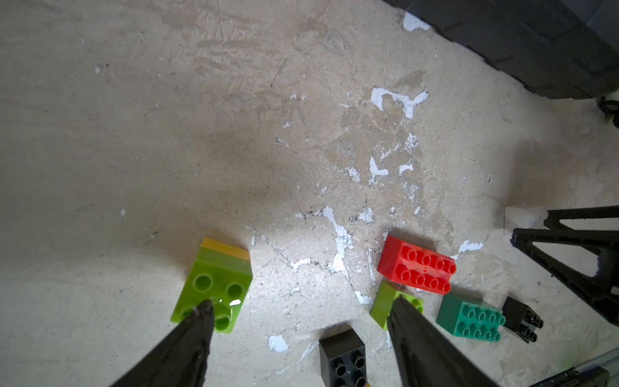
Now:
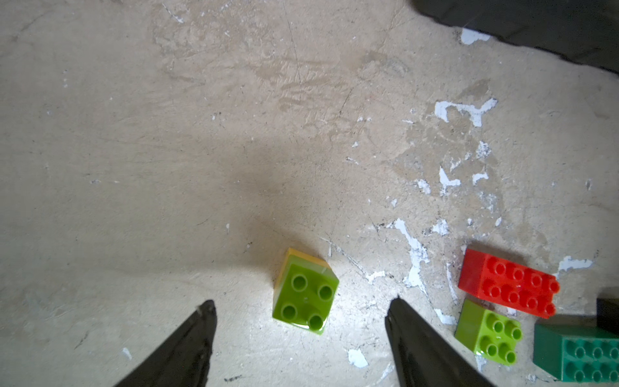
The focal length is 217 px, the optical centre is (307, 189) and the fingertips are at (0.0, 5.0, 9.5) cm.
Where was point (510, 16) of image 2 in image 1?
[448, 9]
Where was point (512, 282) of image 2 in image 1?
[420, 266]
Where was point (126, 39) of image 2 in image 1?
out of view
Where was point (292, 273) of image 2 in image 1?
[195, 273]
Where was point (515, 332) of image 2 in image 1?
[418, 308]
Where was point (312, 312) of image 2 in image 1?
[219, 312]
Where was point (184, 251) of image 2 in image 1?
[58, 243]
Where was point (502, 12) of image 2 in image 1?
[441, 1]
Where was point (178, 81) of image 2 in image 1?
[36, 9]
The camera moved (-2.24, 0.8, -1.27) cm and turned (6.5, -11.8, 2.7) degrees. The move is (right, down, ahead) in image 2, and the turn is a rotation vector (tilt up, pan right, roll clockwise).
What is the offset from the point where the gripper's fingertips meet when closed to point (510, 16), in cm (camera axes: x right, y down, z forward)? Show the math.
Same point in image 1: (448, 9)
Lens distortion: small
Corrected for the turn = (448, 9) rotated by (-6.5, 11.8, -2.7) degrees = (495, 15)
Shift in x = 495 − 510 = -15 px
Pixels from centre = 495 − 307 = 188 px
Depth = (focal length × move right − pixels from centre × move ahead) ÷ shift = (217 × (-2.24) − 188 × (-1.27)) ÷ (-15) = (-486.08 − (-238.76)) ÷ (-15) = -247.32 ÷ (-15) = 16.5 cm
Right of the camera ≈ 15.6 cm
Down from the camera ≈ -12.4 cm
From the fingertips = (right, down, depth) − fingertips = (15.6, -12.4, 16.5) − (0.0, 5.0, 9.5) = (15.6, -17.4, 7.0) cm
Would closing now pinch that exact spot? no
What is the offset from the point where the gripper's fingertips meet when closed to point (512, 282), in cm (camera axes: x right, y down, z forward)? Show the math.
Same point in image 1: (420, 266)
Lens distortion: small
Corrected for the turn = (420, 266) rotated by (-6.5, 11.8, -2.7) degrees = (498, 302)
Shift in y = 302 − 282 = 20 px
Pixels from centre = 302 − 189 = 113 px
Depth = (focal length × move down − pixels from centre × move ahead) ÷ shift = (217 × 0.8 − 113 × (-1.27)) ÷ 20 = (173.6 − (-143.51)) ÷ 20 = 317.11 ÷ 20 = 15.9 cm
Right of the camera ≈ 15.1 cm
Down from the camera ≈ 6.4 cm
From the fingertips = (right, down, depth) − fingertips = (15.1, 6.4, 15.9) − (0.0, 5.0, 9.5) = (15.1, 1.4, 6.4) cm
Would closing now pinch that exact spot? no
